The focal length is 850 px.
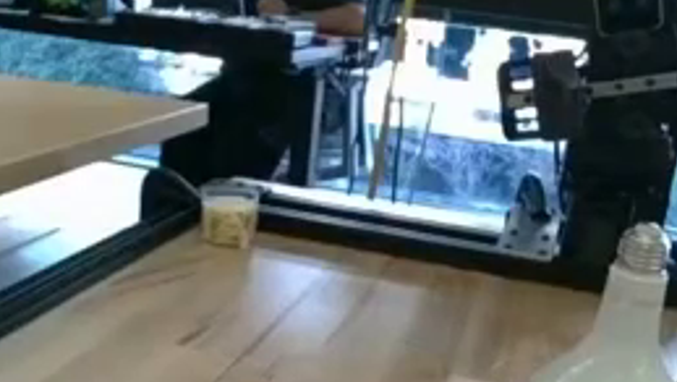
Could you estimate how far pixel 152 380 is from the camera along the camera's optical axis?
0.52 metres

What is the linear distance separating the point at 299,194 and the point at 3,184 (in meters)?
0.32

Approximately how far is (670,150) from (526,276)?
6.50 inches

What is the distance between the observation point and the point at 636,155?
2.281 ft

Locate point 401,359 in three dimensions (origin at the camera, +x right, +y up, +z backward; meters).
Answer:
(0.044, -0.117, -0.578)

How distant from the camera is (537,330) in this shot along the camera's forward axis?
25.56 inches

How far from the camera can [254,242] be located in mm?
811

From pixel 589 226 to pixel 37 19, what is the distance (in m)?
1.92

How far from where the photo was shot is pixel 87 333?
1.917 ft

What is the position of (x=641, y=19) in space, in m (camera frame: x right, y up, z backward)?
(0.204, 0.114, -0.576)

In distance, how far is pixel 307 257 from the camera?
779mm

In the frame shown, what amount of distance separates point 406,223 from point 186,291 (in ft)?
0.88

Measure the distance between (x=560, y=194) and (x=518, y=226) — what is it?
58 millimetres

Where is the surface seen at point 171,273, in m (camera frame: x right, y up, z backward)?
(-0.138, -0.069, -0.706)

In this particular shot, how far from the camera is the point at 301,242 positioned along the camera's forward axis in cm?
82.2

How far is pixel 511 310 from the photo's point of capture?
2.242ft

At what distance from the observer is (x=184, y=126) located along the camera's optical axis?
994 mm
